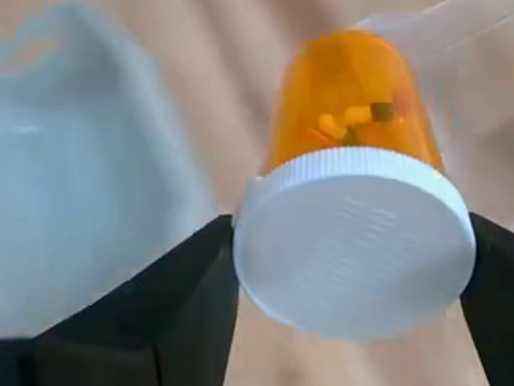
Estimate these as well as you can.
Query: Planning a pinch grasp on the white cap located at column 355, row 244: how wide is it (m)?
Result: roughly 0.042m
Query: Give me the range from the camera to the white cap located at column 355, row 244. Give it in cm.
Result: roughly 8.8cm
